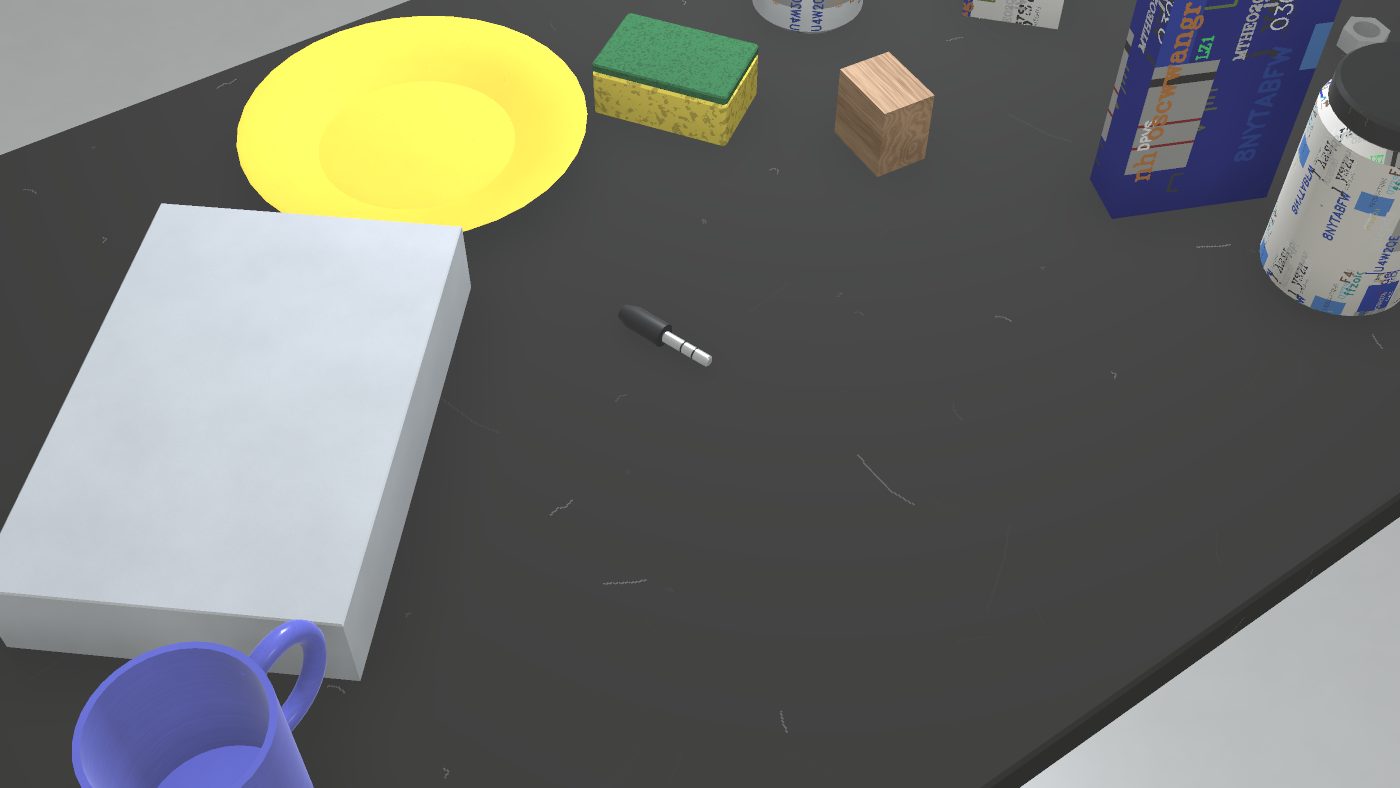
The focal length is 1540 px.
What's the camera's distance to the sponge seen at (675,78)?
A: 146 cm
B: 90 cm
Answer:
B
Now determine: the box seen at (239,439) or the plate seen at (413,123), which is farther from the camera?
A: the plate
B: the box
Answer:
A
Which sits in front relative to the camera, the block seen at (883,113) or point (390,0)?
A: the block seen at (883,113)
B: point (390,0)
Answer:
A
